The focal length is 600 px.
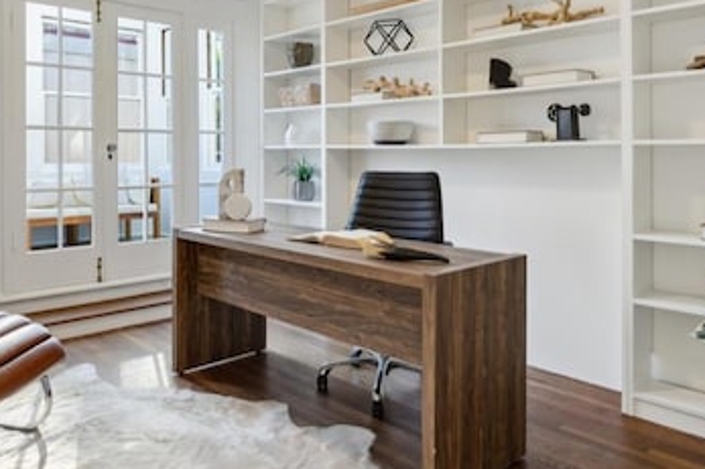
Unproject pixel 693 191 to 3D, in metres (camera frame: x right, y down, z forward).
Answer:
(1.42, -0.20, 2.85)

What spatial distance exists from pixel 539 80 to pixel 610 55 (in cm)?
34

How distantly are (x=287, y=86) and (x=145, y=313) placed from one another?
6.66ft

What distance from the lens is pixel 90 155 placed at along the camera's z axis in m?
3.76

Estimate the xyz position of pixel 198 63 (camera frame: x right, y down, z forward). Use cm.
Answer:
(-118, -130, 431)

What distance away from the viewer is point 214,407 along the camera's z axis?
256 centimetres

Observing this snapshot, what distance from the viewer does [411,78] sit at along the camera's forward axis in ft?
12.5

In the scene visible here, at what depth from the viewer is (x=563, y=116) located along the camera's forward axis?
3.06m

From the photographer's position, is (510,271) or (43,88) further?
(43,88)

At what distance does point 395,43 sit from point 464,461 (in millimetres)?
2559

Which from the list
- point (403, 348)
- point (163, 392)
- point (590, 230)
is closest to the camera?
point (403, 348)

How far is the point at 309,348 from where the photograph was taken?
3.42 metres

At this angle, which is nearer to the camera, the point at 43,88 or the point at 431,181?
the point at 431,181

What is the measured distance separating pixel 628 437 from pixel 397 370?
98 centimetres

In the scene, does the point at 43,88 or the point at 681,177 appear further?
the point at 43,88

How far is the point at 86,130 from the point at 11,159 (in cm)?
54

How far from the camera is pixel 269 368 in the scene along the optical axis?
3082mm

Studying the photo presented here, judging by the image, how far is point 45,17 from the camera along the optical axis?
3421 millimetres

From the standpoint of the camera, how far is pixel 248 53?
4.62 metres

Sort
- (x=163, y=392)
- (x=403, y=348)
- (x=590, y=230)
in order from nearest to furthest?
(x=403, y=348) → (x=163, y=392) → (x=590, y=230)

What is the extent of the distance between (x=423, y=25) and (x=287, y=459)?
8.77 ft

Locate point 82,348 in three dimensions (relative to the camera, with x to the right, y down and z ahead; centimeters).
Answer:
(-152, 64, 324)

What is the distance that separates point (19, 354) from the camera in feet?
6.56
